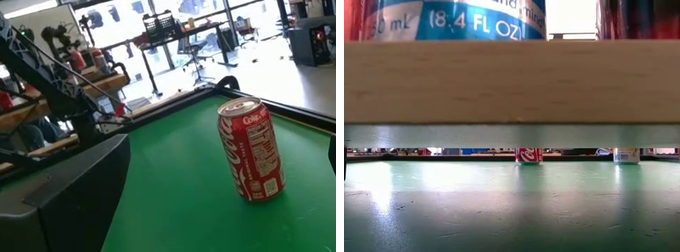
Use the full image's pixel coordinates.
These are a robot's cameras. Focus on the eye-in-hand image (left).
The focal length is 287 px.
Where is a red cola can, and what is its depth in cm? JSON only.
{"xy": [251, 151], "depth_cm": 32.5}
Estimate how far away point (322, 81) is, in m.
2.86
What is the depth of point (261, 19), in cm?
461.3
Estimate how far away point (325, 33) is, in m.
3.53
